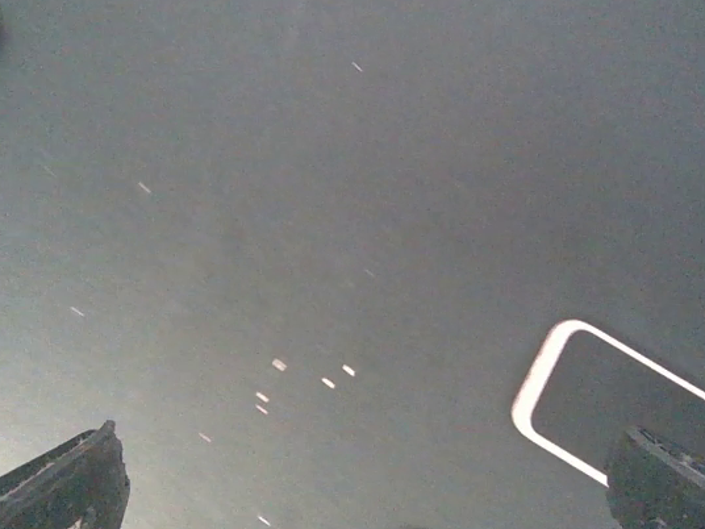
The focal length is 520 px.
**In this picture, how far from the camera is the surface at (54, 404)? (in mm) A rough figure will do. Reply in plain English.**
The distance from the camera to the surface at (54, 404) comes out to 288 millimeters.

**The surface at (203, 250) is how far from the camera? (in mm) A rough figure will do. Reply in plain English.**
Measured from the camera, the surface at (203, 250) is 310 millimeters away.

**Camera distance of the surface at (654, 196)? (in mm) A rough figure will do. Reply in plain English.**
Looking through the camera, the surface at (654, 196) is about 333 millimeters away.

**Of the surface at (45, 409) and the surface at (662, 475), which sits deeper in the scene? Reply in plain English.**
Between the surface at (662, 475) and the surface at (45, 409), the one that lies farther from the camera is the surface at (45, 409).

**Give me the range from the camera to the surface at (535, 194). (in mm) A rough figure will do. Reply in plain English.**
In this image, the depth of the surface at (535, 194) is roughly 329 millimeters.

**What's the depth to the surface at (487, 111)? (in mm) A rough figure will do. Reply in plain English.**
In this image, the depth of the surface at (487, 111) is roughly 339 millimeters.

